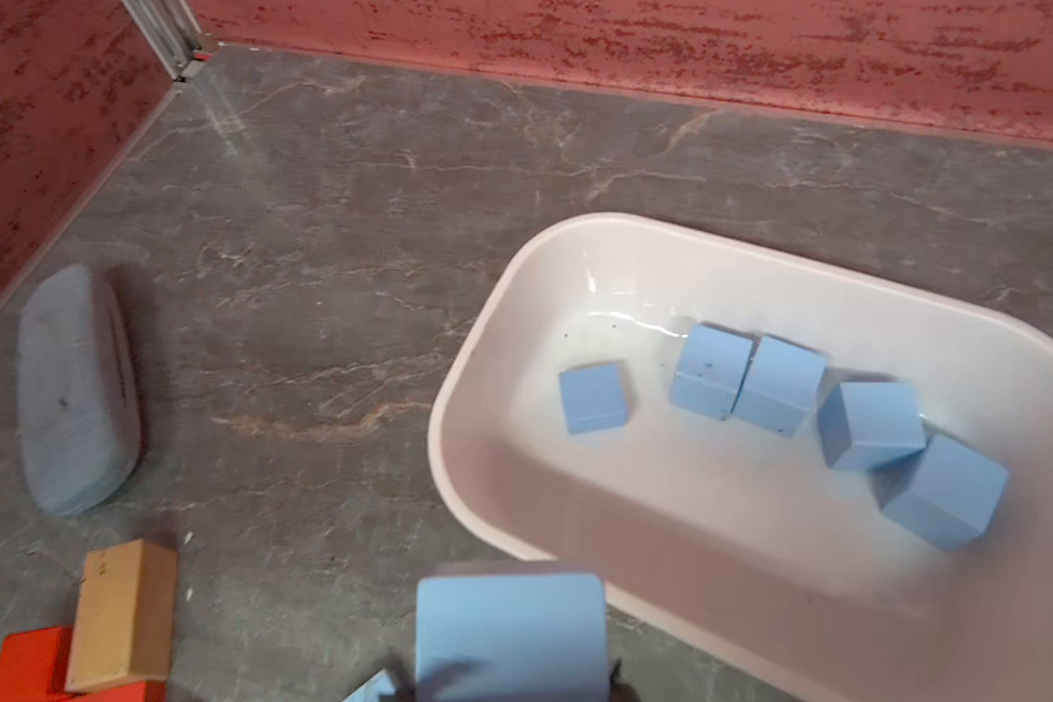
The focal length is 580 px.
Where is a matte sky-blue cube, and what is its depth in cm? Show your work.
Position in the image: (711, 369)
Edges: (678, 361), (742, 381)
Size in pixels = sqrt((742 - 678)^2 + (381 - 361)^2) = 67 px
Actual size: about 3.0 cm
Depth = focal length * actual size / size in pixels = 580 * 3.0 / 67 = 26.0 cm
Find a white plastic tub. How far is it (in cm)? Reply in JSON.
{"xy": [958, 653], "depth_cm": 23.4}
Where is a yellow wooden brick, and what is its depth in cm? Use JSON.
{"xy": [129, 588], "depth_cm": 27.4}
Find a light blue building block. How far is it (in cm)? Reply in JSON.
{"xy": [947, 495], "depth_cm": 23.8}
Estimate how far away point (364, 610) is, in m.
0.284
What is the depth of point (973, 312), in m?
0.236
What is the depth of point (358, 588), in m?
0.289
